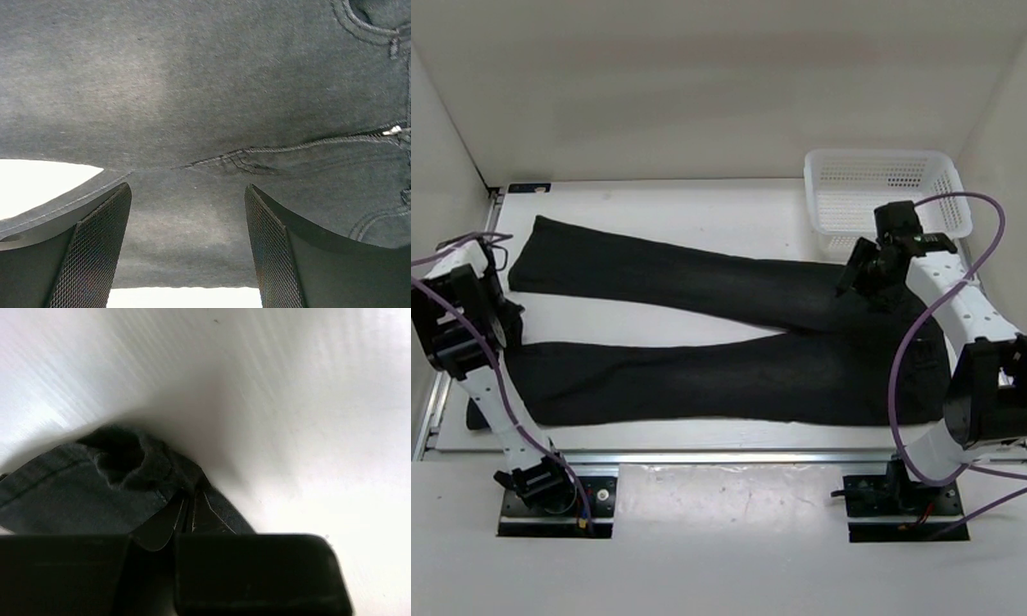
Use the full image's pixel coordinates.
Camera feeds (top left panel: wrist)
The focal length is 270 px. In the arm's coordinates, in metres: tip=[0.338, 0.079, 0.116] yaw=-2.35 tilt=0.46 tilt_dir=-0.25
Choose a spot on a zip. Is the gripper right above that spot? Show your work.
Zip: at (396, 131)
Spot straight below the gripper: (218, 132)
Error right in the picture: about 0.133 m
Error up in the picture: about 0.012 m
Picture right, in the arm's axes = (cos(yaw), sin(yaw)) = (cos(-2.35), sin(-2.35)) = (-0.703, -0.711)
Picture up, in the arm's axes = (-sin(yaw), cos(yaw)) = (0.711, -0.703)
Move = error right * picture right + error up * picture up = 0.133 * (-0.703, -0.711) + 0.012 * (0.711, -0.703) = (-0.085, -0.103) m
Goal = tip + move = (0.338, 0.079) + (-0.085, -0.103) = (0.253, -0.024) m
Length of the move = sqrt((-0.085)^2 + (-0.103)^2) = 0.134 m
Lined up (within 0.02 m)? 0.134 >= 0.02, so no
